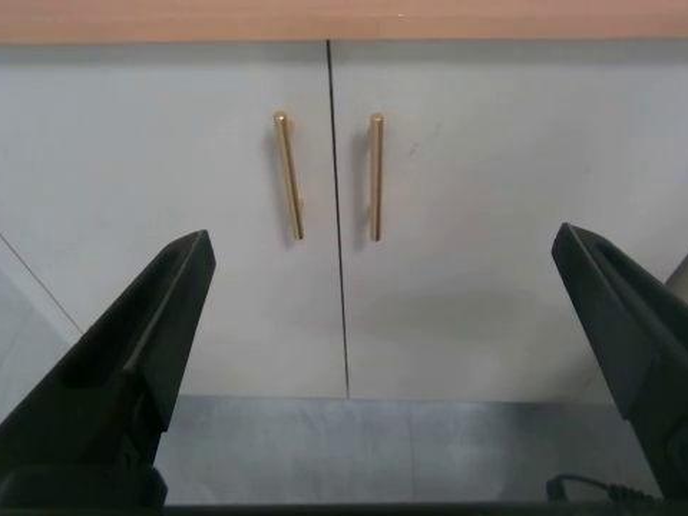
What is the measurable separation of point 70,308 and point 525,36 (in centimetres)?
67.8

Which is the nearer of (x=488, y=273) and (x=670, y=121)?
(x=670, y=121)

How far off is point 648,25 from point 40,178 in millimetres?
566

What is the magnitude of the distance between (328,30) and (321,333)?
1.515 ft

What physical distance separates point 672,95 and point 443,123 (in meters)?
0.20

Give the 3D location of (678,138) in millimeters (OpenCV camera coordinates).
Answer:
(313, -112, 423)

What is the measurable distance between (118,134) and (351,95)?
0.728ft

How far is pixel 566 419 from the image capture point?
960mm

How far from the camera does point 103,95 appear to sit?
15.92 inches

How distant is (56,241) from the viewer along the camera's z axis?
0.56 meters

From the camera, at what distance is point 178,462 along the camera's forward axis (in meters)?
0.94

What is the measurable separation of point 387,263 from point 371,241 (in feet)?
0.15

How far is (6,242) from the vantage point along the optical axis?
1.879 ft

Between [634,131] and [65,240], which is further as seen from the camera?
[65,240]

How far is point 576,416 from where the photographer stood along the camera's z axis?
0.96m

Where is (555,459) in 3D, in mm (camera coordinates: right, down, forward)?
(425, 403, 908)

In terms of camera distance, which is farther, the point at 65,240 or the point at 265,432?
the point at 265,432

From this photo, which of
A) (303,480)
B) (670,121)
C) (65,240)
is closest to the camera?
(670,121)

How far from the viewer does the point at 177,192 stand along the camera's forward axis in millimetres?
495

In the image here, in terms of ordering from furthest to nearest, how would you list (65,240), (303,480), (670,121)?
(303,480), (65,240), (670,121)

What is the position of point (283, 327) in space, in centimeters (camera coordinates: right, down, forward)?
(-9.0, 10.5, 70.2)

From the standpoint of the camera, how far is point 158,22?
1.142 ft

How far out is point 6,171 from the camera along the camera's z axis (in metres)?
0.48
